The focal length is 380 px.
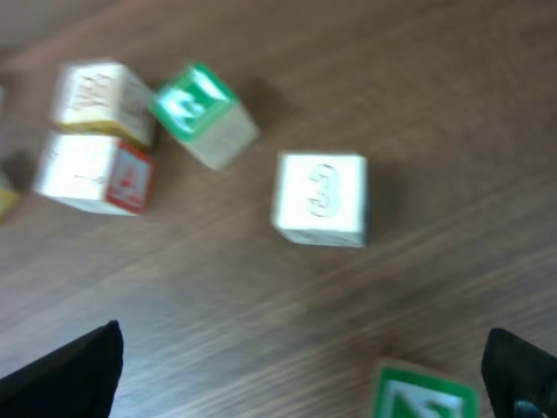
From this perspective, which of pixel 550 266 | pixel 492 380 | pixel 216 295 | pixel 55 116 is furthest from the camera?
pixel 55 116

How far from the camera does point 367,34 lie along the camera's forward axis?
7.56 inches

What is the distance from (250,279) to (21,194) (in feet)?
0.477

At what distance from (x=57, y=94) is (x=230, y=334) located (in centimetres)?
18.2

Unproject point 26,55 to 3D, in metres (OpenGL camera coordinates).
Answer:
(-0.163, 0.100, -0.252)

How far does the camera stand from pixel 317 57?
0.643 feet

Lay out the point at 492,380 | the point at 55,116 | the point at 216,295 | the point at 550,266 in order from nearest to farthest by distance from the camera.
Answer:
1. the point at 492,380
2. the point at 550,266
3. the point at 216,295
4. the point at 55,116

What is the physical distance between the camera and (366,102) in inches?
7.13

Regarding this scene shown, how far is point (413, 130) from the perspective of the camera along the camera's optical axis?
0.171 meters

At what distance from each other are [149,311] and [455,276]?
13.7cm

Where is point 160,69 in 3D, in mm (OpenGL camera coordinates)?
(-68, 81, -221)

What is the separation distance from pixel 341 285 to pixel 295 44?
0.424 feet

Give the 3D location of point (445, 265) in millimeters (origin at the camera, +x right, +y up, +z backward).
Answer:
(69, -23, -151)

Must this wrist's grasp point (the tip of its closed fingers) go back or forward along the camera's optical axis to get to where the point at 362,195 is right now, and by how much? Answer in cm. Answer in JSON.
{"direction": "forward", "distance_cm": 4.8}

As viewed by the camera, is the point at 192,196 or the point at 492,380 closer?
the point at 492,380

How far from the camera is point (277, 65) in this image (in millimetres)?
201

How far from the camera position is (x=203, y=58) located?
0.215 meters

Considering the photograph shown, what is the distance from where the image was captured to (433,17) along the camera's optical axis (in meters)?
0.185

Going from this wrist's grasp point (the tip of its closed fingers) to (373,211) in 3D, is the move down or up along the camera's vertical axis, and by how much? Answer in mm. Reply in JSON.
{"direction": "up", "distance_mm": 33}

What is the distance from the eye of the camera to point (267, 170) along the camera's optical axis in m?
0.184

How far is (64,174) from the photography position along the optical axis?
0.177 meters

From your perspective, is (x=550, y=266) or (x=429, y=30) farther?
(x=429, y=30)

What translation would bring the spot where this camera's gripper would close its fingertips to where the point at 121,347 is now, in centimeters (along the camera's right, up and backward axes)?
(-4.6, -0.1, -0.4)

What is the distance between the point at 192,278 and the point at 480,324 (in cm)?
12.5

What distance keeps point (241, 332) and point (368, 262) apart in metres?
0.062

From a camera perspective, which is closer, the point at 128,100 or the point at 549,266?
the point at 549,266

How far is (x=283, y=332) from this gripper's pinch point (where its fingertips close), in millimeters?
68
